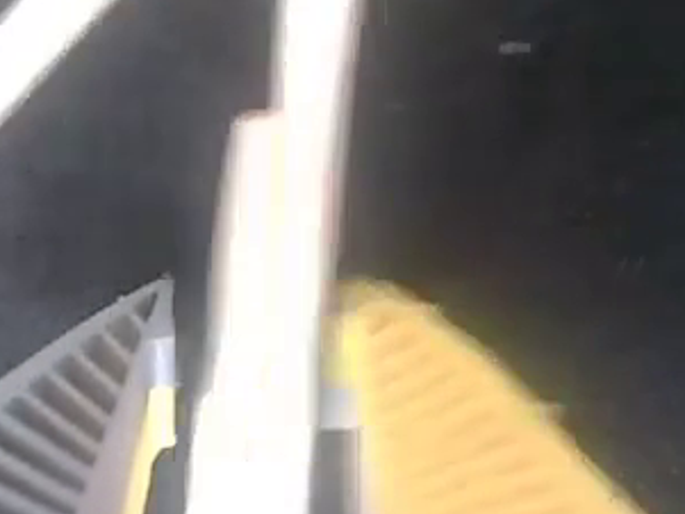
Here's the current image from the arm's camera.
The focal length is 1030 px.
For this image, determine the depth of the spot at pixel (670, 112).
11.2 centimeters or so.
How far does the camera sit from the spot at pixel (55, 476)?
The spot at pixel (55, 476) sits about 9.6 centimeters away.
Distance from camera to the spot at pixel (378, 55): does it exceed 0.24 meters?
no
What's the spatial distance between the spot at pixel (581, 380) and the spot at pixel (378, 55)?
My estimate is 5.0 centimeters.
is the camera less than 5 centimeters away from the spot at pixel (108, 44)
no
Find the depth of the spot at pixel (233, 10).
10.3 centimeters or so.
